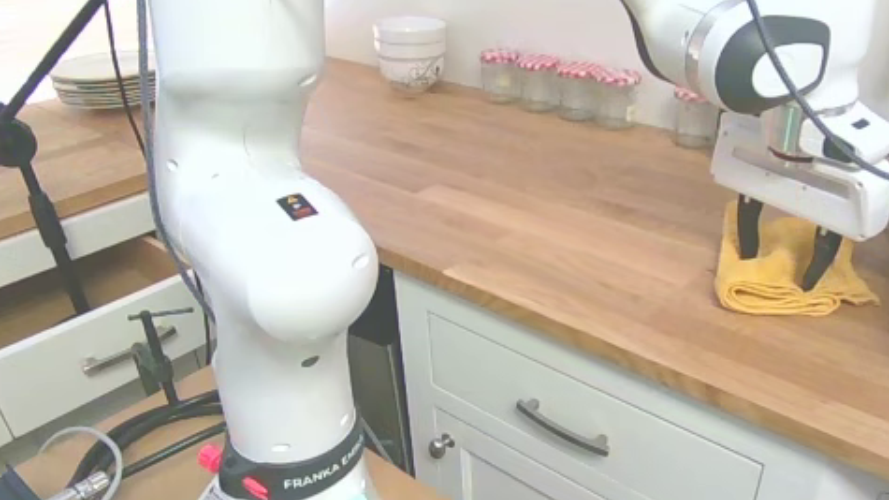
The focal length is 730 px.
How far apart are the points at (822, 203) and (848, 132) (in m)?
0.079
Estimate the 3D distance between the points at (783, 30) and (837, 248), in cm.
25.6
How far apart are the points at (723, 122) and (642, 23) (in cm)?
16.9
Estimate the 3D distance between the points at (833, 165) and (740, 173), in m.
0.121
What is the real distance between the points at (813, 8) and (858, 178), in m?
0.161
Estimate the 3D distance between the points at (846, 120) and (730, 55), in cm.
15.5
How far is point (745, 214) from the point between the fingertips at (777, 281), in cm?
8.7
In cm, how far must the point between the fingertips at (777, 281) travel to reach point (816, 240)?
8.8
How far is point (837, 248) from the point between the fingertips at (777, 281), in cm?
9.1
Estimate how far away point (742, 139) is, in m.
0.784
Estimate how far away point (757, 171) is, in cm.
78.4
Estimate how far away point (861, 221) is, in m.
0.704
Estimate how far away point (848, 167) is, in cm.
68.6
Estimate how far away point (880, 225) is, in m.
0.704
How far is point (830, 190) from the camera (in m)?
0.723
